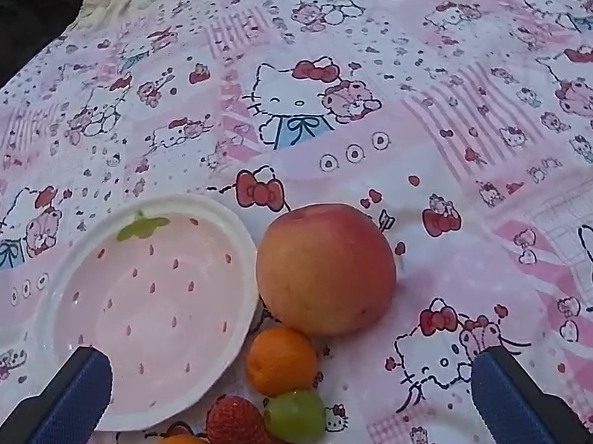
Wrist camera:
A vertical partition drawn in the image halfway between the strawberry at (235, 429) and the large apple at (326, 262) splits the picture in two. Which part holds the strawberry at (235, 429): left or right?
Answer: left
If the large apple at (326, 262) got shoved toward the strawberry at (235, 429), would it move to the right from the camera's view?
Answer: no
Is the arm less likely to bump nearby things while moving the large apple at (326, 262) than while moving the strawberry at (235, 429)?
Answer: no
